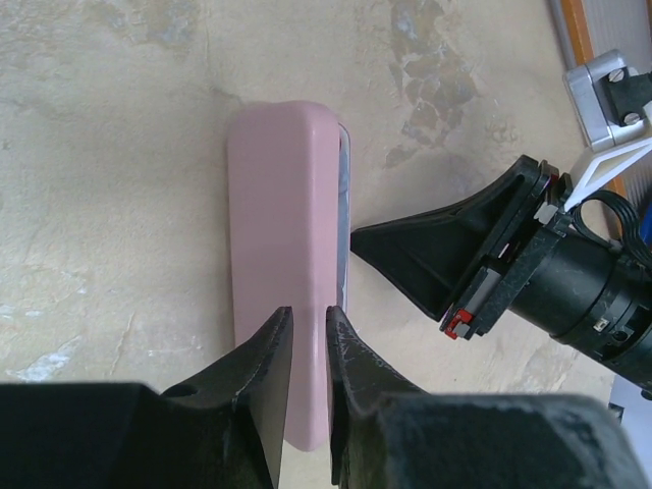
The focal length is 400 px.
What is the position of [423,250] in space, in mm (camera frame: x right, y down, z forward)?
(57, 1, 244)

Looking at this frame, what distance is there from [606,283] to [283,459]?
0.236 metres

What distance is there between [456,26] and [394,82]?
7.9cm

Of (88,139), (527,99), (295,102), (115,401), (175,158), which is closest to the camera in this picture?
(115,401)

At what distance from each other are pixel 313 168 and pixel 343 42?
0.447 ft

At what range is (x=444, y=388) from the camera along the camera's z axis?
38.2 cm

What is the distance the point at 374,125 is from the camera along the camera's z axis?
0.275 metres

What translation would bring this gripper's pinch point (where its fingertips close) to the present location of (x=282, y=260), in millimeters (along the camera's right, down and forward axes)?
(-13, -19, 29)

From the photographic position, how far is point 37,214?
6.87 inches

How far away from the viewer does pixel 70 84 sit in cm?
17.3

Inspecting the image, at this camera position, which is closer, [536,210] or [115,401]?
[115,401]

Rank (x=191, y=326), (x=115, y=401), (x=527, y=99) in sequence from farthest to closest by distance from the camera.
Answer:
(x=527, y=99) → (x=191, y=326) → (x=115, y=401)

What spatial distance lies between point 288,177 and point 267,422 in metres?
0.107

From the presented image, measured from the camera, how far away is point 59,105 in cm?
17.2

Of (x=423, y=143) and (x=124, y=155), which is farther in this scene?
(x=423, y=143)

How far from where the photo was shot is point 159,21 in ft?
0.617

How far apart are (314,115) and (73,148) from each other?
11.3 cm

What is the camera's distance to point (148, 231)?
0.203 metres

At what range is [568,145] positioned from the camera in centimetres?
43.4

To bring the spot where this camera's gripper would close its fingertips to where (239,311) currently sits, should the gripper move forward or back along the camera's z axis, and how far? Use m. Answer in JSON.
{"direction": "forward", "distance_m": 0.066}

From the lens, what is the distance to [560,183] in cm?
19.9

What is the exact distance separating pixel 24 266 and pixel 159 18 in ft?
0.429

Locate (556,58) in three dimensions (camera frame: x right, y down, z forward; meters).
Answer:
(0.224, -0.188, 0.389)

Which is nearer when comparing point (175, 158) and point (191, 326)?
point (175, 158)

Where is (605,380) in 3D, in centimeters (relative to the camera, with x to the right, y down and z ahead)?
(45.7, 22.1, 65.3)

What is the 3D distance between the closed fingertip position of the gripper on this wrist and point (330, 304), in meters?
0.026

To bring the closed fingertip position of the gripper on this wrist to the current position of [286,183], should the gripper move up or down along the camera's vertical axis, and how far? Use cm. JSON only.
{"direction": "up", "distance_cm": 5.2}
